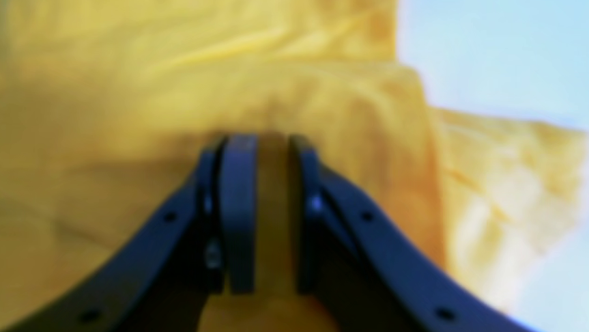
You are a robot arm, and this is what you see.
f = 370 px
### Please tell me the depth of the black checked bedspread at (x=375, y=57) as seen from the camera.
no black checked bedspread in this image

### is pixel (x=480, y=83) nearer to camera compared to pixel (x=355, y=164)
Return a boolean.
false

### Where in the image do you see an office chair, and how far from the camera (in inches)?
not visible

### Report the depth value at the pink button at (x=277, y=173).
not in frame

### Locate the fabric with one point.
(x=104, y=106)

